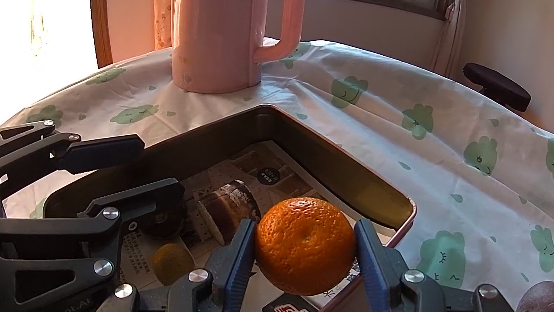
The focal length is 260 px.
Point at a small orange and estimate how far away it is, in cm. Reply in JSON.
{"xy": [306, 246], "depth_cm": 9.9}
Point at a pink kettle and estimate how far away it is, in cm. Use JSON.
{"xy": [219, 54], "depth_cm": 30.2}
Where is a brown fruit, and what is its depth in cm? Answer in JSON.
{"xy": [172, 261], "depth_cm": 12.1}
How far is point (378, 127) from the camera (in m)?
0.283
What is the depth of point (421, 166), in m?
0.241
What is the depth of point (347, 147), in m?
0.254
